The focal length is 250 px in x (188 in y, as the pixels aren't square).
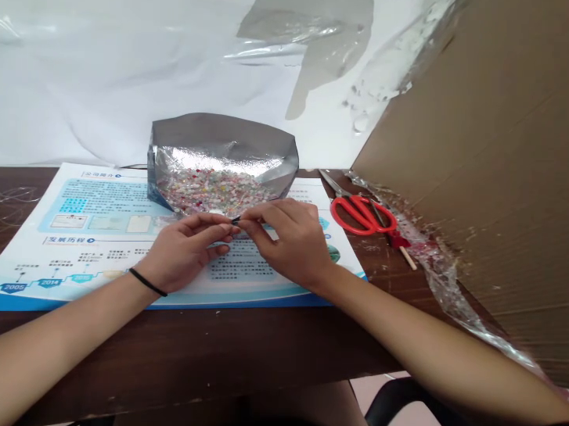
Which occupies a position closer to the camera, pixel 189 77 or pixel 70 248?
pixel 70 248

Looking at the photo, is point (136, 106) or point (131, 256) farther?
point (136, 106)

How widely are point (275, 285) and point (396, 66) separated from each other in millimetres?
382

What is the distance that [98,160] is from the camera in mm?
328

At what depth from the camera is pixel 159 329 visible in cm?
21.8

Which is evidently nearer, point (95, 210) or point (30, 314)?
point (30, 314)

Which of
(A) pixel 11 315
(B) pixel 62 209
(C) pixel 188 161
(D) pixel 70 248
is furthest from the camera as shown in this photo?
(C) pixel 188 161

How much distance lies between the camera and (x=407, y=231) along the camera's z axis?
0.417m

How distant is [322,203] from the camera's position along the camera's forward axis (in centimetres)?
42.2

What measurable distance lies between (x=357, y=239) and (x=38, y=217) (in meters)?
0.430

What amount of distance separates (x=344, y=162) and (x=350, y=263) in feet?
0.877

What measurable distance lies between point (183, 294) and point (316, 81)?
0.379 m

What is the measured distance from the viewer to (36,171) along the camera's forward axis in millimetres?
373

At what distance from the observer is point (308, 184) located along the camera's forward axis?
452 millimetres

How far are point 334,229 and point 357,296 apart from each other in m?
0.154

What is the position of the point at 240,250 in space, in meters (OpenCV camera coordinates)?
(-0.056, 0.064, 0.312)

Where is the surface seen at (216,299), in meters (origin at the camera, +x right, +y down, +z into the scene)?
(-0.071, 0.122, 0.247)

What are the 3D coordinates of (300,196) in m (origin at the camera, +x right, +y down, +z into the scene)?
(0.024, -0.034, 0.423)

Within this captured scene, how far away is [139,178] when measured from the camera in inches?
14.41

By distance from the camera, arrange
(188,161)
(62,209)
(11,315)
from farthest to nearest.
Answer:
(188,161)
(62,209)
(11,315)

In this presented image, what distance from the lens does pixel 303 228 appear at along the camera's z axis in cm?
22.9

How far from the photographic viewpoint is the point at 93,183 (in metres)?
0.331

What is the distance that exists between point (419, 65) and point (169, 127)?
0.322 meters
